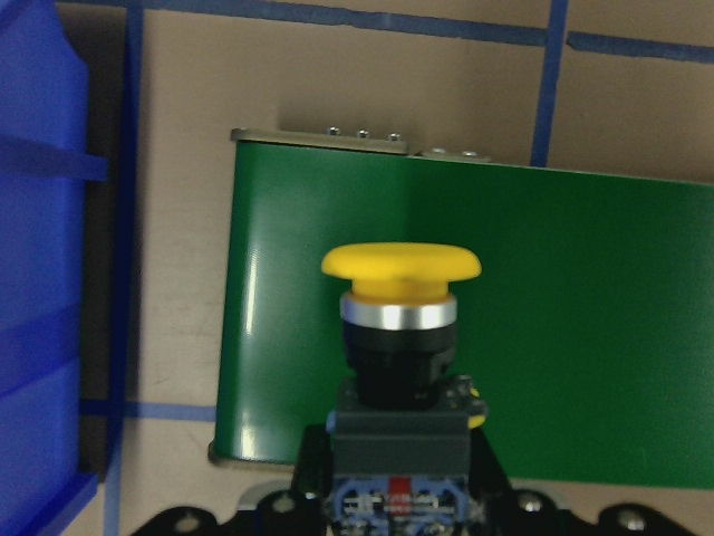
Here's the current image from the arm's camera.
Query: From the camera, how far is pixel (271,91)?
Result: Approximately 29.8 cm.
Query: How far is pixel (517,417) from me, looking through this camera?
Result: Approximately 24.9 cm.
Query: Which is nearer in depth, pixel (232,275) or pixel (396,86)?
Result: Pixel (232,275).
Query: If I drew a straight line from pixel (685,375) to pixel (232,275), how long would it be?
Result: Approximately 22.2 cm.
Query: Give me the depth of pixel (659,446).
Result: Approximately 25.3 cm.
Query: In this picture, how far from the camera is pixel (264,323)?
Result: Approximately 24.1 cm.
